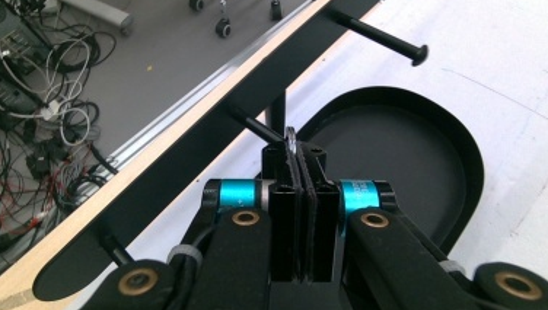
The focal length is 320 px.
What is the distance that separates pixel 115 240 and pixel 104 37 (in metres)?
1.563

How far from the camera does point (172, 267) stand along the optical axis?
0.061 meters

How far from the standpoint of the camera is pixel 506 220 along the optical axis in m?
0.279

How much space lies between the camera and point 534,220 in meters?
0.277

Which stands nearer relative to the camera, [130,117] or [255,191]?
[255,191]

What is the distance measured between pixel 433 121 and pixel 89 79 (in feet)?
4.503

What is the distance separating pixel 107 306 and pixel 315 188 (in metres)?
0.055

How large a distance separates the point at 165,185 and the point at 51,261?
0.042 meters

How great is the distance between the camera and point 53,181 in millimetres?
1108

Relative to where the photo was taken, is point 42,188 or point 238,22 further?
point 238,22

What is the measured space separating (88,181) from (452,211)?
116.4 centimetres

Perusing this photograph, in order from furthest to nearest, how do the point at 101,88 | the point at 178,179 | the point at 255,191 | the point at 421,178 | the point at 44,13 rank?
the point at 44,13 > the point at 101,88 > the point at 421,178 > the point at 178,179 > the point at 255,191

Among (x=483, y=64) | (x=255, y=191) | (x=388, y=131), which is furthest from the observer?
(x=483, y=64)

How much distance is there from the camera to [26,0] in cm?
142.8

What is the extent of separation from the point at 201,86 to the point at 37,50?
2.417 feet

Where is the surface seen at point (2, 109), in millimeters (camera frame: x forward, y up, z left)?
(1167, 175, 1051)

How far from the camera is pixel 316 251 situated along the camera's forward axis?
0.085 meters

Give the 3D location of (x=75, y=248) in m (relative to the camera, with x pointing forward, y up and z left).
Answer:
(0.100, -0.030, 0.065)

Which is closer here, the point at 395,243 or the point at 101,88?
the point at 395,243

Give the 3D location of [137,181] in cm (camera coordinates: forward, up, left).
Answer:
(10.5, -0.9, 4.6)

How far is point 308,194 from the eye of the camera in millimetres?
83

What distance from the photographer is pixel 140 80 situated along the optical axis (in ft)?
4.135

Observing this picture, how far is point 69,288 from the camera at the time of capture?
0.106 meters
